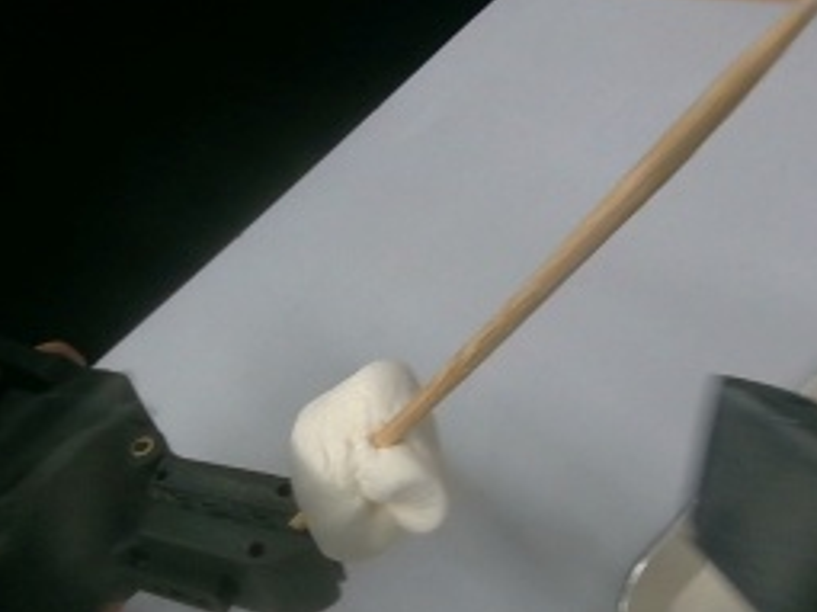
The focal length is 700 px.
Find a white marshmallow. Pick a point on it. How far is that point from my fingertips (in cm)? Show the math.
Where the fingertips would meet: pixel (396, 415), depth ~ 11.2 cm
White marshmallow: pixel (370, 491), depth ~ 10.3 cm
Ahead = object depth - fingertip depth = 10.3 - 11.2 = -0.9 cm
Right of the fingertips ~ -0.5 cm
Down from the fingertips ~ 1.1 cm
Straight-line distance = sqrt(ahead**2 + right**2 + down**2) = sqrt((-0.9)**2 + (-0.5)**2 + 1.1**2) = 1.5 cm
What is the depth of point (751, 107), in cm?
29.8
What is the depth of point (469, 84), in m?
0.426
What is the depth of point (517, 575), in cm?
23.0
